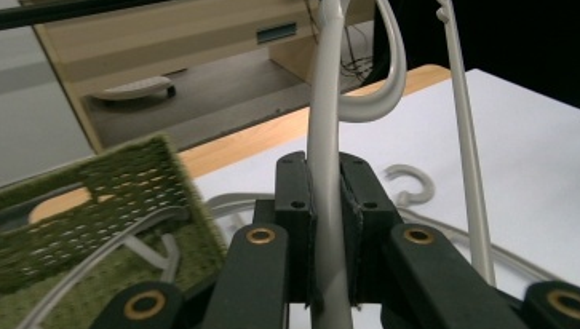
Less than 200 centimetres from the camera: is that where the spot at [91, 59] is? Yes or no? Yes
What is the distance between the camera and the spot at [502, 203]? Roughly 41.3 centimetres from the viewpoint.
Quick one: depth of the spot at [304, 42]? I'd estimate 185.4 centimetres.
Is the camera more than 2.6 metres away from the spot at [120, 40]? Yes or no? No
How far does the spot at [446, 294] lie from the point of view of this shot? Estimated at 5.6 centimetres.
